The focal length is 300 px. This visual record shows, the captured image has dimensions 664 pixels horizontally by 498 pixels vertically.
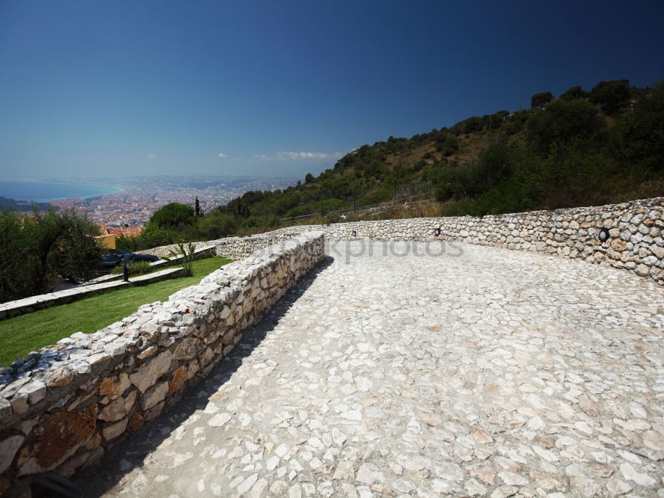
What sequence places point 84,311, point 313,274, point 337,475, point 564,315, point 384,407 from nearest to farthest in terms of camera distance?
point 337,475 < point 384,407 < point 564,315 < point 84,311 < point 313,274

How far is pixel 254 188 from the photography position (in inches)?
2496

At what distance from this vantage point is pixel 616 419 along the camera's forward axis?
2.78 meters

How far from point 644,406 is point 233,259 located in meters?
18.0

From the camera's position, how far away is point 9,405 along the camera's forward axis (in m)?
1.97

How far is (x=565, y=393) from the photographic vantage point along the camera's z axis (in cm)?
315

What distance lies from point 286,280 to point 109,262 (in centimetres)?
1519

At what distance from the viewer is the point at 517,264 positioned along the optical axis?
331 inches

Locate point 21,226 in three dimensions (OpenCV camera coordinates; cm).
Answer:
(-1148, -82, 1123)

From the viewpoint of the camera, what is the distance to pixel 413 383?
346cm

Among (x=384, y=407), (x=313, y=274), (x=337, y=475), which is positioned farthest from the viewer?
(x=313, y=274)

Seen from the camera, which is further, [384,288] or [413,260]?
[413,260]

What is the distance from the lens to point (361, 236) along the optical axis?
56.2 feet

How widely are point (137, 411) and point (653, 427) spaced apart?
4.81 m

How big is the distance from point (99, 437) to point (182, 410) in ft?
2.49

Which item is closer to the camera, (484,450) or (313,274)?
(484,450)

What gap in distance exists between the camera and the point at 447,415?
2950mm

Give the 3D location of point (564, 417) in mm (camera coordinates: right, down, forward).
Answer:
(2246, 1625, 2829)

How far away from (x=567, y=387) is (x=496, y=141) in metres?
16.0

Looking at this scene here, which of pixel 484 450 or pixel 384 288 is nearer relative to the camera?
pixel 484 450

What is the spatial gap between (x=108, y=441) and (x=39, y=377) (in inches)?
33.7

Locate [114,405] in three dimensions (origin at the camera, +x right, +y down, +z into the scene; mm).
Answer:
(-1935, 1397, 2692)

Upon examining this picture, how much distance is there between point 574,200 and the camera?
944cm
